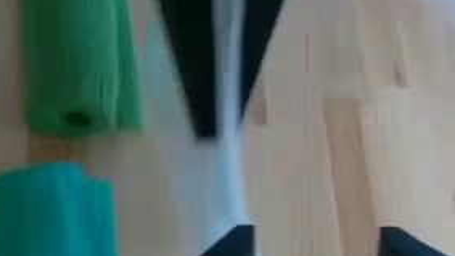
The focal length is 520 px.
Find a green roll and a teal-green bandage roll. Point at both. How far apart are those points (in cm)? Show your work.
Green roll: pixel (74, 2), depth ~ 24.1 cm
Teal-green bandage roll: pixel (49, 205), depth ~ 20.2 cm
Offset in the image plane ~ 9.1 cm
Depth offset = 24.1 - 20.2 = 3.9 cm
Straight-line distance = sqrt(offset in the image plane**2 + depth offset**2) = sqrt(9.1**2 + 3.9**2) = 9.9 cm
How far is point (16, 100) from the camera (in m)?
0.246
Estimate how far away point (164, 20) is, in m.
0.110
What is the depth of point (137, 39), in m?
0.293
